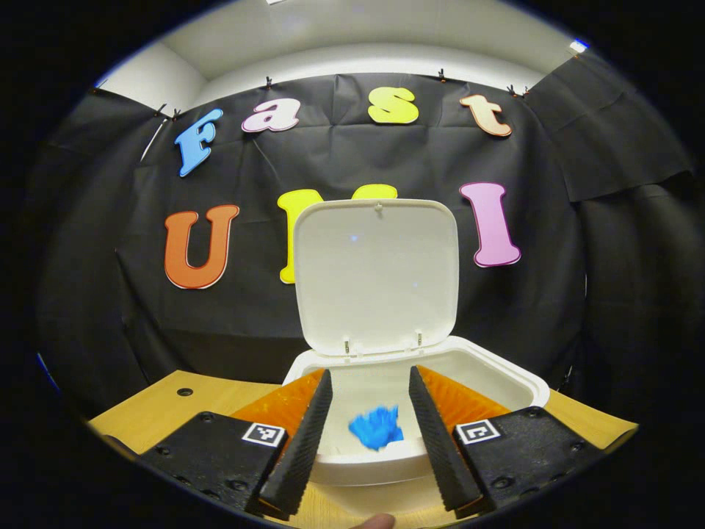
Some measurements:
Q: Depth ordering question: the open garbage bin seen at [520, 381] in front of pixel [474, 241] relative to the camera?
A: Yes
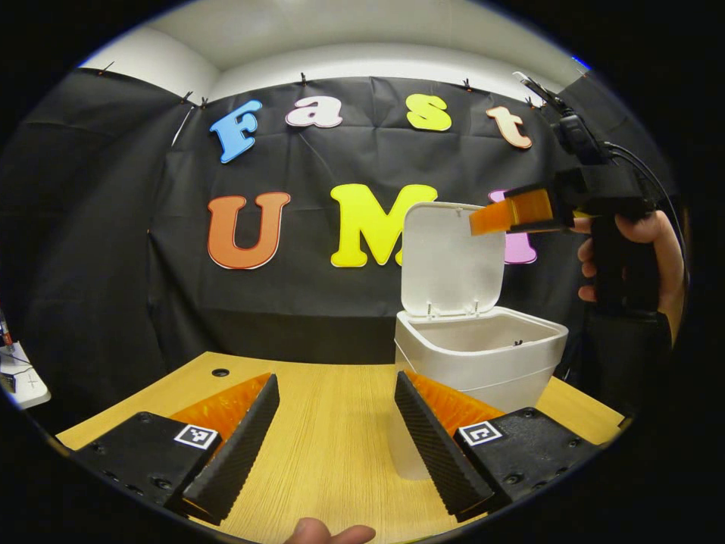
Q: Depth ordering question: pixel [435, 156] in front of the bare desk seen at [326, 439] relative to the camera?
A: No
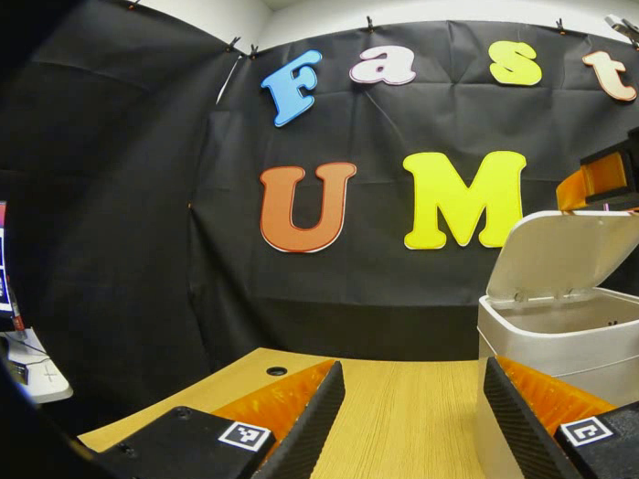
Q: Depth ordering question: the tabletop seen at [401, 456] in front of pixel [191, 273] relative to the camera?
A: Yes
